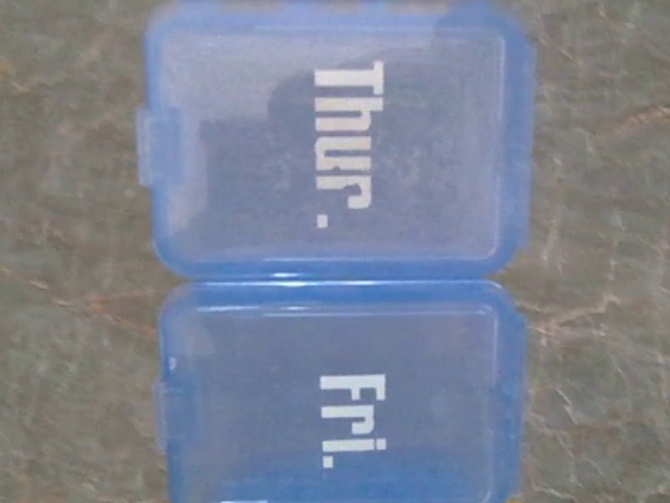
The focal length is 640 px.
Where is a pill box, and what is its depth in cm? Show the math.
Location: (330, 138)
Edges: (335, 0), (335, 278)
Apparent size = 278 - 0 = 278 px
Real size ≈ 2.7 cm
Distance = focal length · real size / apparent size = 640 · 2.7 / 278 = 6.2 cm
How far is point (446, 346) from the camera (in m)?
0.068
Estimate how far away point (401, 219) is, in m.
0.064
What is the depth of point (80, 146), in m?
0.334
